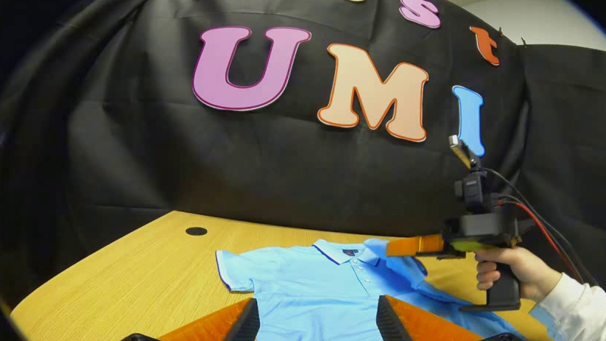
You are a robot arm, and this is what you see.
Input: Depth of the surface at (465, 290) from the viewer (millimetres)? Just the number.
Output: 306
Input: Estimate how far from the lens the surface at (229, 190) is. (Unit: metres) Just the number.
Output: 0.62
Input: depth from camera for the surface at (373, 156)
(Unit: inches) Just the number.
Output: 25
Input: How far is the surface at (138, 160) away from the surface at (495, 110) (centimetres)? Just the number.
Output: 120
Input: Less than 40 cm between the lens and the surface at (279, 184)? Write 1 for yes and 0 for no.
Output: 0
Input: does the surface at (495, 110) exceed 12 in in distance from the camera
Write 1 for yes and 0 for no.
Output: 1
